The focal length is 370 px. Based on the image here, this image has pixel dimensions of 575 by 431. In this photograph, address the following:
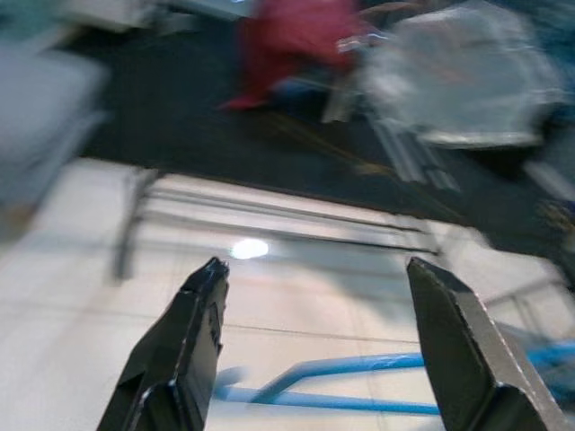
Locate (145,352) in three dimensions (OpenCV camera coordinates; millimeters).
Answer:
(-29, 28, 73)

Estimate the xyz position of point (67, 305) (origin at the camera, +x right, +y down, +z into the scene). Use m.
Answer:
(-0.501, 0.205, 0.813)

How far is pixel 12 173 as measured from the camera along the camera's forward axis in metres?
0.82

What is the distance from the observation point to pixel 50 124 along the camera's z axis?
32.26 inches

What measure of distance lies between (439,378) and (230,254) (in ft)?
3.20

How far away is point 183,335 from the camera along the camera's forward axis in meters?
0.07

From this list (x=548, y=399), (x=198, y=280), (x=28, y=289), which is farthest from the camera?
(x=28, y=289)

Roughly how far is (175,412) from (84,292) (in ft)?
2.98

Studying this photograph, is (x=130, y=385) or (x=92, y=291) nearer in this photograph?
(x=130, y=385)

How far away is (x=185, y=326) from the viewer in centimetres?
7.8

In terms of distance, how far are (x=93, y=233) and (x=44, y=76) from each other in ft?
1.33

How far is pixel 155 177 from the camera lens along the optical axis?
1.07 meters

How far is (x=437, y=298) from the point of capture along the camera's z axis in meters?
0.09

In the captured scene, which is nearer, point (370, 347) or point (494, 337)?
point (494, 337)

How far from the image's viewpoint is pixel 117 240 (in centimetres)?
96.0

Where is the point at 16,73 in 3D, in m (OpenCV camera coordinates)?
(-0.654, -0.341, 0.863)

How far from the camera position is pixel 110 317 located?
0.82 metres

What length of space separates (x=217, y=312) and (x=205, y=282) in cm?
1.1

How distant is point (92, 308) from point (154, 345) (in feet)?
2.88

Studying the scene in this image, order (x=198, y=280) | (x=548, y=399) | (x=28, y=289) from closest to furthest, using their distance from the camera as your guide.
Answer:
(x=548, y=399) → (x=198, y=280) → (x=28, y=289)

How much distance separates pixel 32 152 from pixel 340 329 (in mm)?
851

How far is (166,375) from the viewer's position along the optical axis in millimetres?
67
